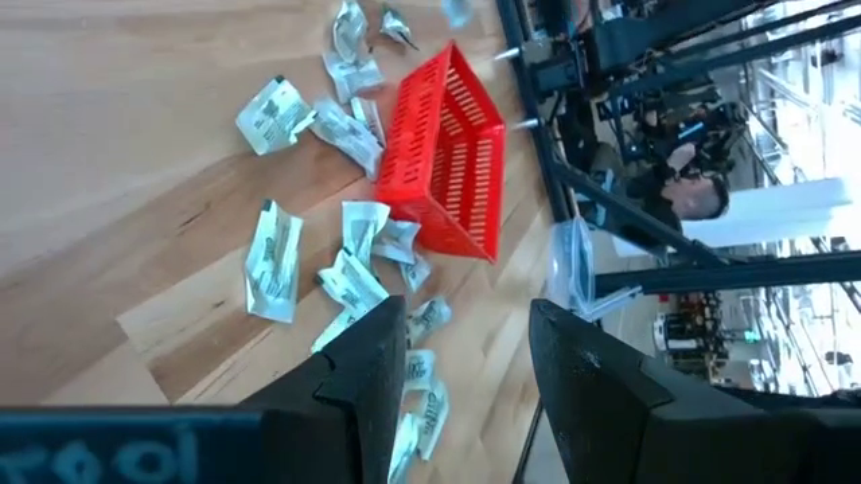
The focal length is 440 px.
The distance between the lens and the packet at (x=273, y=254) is 23.6 centimetres.
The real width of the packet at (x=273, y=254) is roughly 2.8 centimetres.
